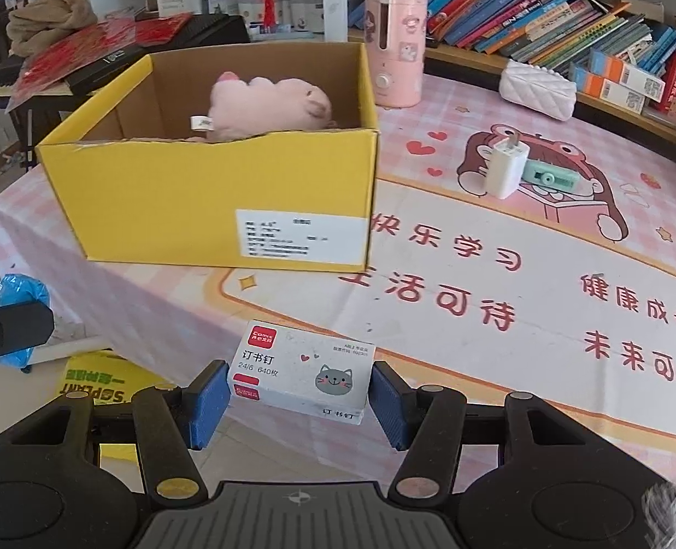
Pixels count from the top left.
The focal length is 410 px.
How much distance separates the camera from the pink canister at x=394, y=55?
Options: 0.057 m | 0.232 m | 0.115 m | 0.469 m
0.469 m
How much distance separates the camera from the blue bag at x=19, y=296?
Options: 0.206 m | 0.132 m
0.132 m
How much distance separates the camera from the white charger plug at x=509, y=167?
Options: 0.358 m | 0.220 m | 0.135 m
0.358 m
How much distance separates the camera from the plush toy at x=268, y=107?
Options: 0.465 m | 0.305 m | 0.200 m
0.305 m
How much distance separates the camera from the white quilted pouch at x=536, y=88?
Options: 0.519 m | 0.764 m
0.519 m
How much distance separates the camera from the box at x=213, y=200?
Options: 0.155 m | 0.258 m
0.258 m
